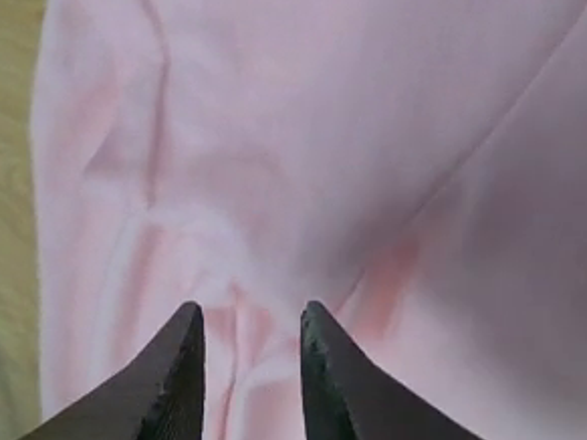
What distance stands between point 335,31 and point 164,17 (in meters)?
0.047

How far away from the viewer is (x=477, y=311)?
0.507 ft

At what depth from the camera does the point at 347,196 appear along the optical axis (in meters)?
0.163

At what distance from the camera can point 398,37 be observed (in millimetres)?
144

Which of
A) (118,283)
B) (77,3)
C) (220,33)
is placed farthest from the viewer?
(118,283)

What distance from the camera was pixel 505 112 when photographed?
0.447 ft

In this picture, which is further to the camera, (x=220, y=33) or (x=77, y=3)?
(x=77, y=3)

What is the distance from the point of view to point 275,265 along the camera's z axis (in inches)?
7.10

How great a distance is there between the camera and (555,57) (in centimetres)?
12.8

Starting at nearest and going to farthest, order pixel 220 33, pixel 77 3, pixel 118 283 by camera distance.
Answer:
pixel 220 33 < pixel 77 3 < pixel 118 283

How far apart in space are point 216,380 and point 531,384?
0.092 meters

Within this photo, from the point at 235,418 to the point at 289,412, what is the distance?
0.061 ft

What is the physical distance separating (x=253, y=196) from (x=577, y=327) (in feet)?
0.244

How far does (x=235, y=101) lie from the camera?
17.4cm

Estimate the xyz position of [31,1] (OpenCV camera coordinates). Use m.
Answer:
(-0.082, -0.068, 0.239)

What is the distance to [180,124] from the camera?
186mm

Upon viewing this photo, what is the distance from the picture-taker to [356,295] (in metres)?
0.173

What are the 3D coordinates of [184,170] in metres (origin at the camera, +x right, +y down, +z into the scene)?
(-0.027, -0.012, 0.189)

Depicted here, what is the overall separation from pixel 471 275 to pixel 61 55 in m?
0.127

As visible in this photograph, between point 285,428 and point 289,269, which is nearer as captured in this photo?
point 289,269

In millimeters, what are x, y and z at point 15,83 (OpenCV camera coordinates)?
(-97, -47, 267)
